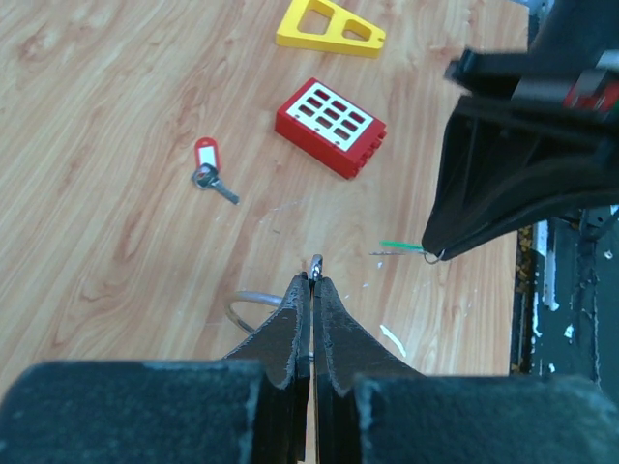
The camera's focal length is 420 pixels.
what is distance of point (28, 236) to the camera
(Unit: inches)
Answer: 14.2
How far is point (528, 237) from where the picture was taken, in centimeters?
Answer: 45.3
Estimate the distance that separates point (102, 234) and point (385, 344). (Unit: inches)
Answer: 10.6
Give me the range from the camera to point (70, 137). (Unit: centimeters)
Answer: 40.9
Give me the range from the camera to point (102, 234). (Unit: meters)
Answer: 0.373
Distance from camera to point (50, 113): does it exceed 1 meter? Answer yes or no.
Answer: no
